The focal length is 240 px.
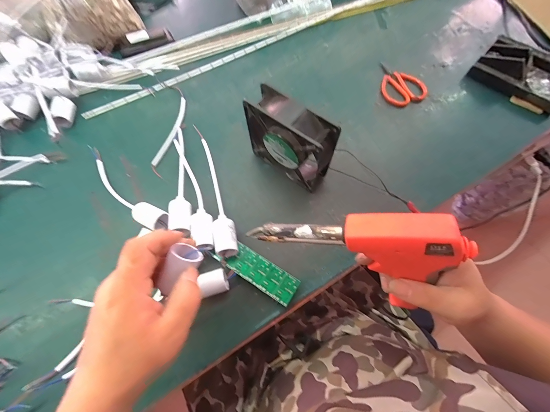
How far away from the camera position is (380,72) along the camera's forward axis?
0.47 metres

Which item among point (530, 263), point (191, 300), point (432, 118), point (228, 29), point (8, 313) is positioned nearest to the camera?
point (191, 300)

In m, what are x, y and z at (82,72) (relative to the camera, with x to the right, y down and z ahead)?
(-0.351, -0.244, 0.439)

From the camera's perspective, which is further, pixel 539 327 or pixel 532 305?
pixel 532 305

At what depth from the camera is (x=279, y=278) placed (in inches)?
12.12

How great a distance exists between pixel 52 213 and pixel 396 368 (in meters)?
0.51

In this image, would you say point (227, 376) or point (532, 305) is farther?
point (532, 305)

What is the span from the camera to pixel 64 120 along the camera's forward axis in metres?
0.41

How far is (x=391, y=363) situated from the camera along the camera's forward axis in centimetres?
27.8

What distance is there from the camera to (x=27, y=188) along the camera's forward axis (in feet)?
1.22

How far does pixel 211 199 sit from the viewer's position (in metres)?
0.34

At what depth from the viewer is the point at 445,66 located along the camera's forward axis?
0.48m

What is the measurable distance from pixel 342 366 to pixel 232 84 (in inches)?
19.37

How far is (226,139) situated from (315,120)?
0.18 meters

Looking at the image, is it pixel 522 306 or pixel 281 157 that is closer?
pixel 281 157

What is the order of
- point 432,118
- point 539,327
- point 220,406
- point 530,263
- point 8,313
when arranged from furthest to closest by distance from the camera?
1. point 530,263
2. point 432,118
3. point 220,406
4. point 8,313
5. point 539,327

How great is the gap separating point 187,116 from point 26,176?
0.870ft

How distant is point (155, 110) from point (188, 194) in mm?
209

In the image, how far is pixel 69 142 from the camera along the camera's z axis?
40.8cm

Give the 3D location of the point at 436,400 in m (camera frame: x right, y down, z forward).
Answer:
(0.131, 0.157, 0.194)

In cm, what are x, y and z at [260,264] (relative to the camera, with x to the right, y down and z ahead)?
(-1.9, 7.7, 31.5)

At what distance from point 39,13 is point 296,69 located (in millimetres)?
517

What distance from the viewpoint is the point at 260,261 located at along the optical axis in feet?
1.04
